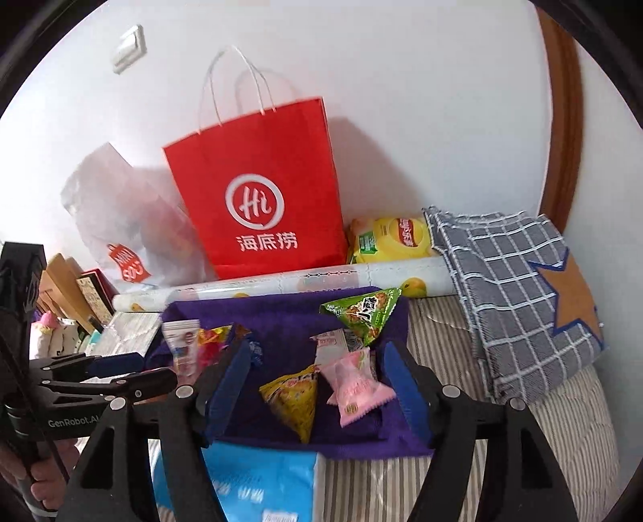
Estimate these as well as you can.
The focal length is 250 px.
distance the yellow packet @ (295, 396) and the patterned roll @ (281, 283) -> About 171 mm apart.
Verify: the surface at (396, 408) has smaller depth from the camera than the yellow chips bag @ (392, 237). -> Yes
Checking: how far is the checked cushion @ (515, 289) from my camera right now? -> 262 mm, roughly.
